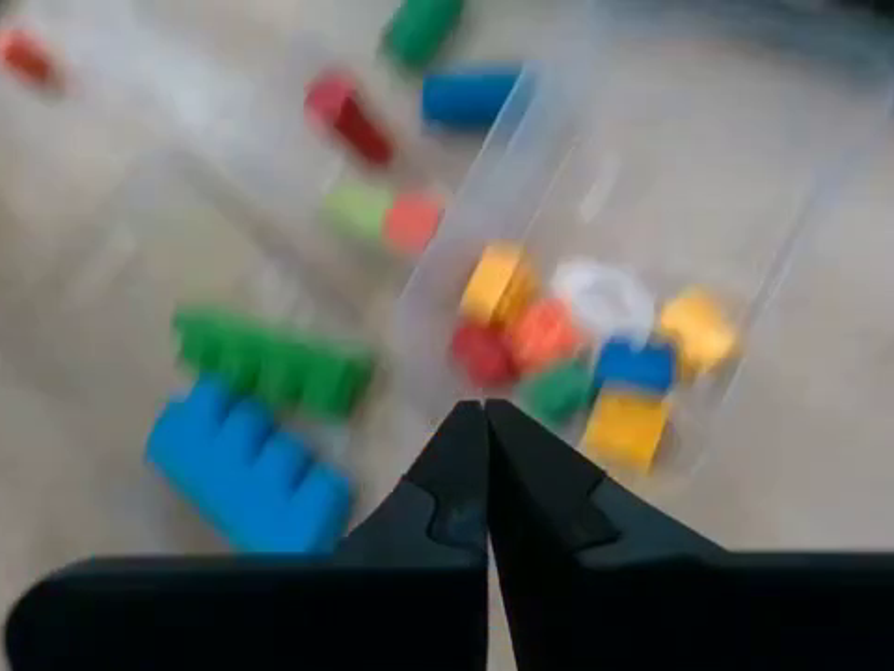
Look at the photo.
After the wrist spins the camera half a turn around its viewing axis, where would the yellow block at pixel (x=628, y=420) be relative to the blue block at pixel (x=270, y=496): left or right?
Left
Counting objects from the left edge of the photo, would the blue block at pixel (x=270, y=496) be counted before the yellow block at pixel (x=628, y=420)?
Yes
